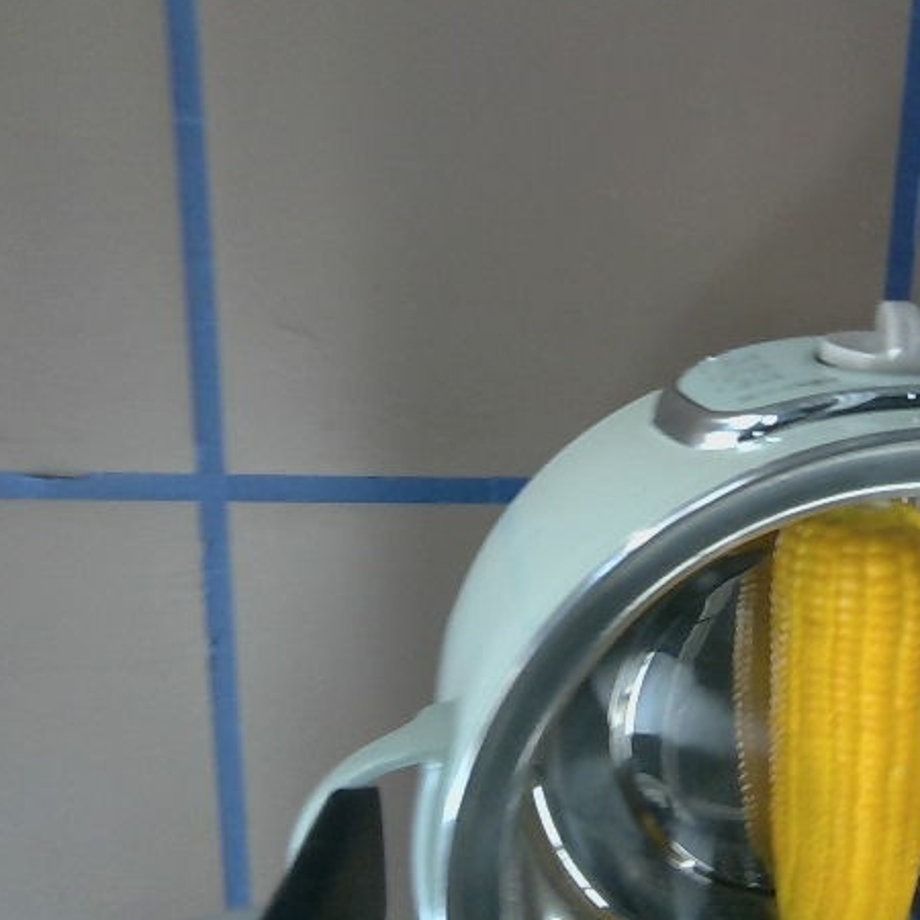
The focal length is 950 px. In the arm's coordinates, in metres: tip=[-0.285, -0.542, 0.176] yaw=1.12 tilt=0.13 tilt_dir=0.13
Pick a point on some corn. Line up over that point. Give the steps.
Corn: at (859, 571)
Spot straight below the gripper: (584, 523)
Offset right in the picture ≈ 0.063 m
Offset up in the picture ≈ 0.013 m (measured in the arm's xy plane; from this camera angle, the point appears below the landing spot)
Picture right, in the arm's axes = (cos(yaw), sin(yaw)) = (cos(1.12), sin(1.12)) = (0.436, 0.900)
Picture up, in the arm's axes = (-sin(yaw), cos(yaw)) = (-0.900, 0.436)
Move = offset right * picture right + offset up * picture up = 0.063 * (0.436, 0.900) + 0.013 * (-0.900, 0.436) = (0.016, 0.062) m
New position = tip + move = (-0.285, -0.542) + (0.016, 0.062) = (-0.269, -0.480) m
Length of the move = sqrt(0.016^2 + 0.062^2) = 0.064 m
Lined up to begin with (within 0.02 m)? 0.064 >= 0.02, so no
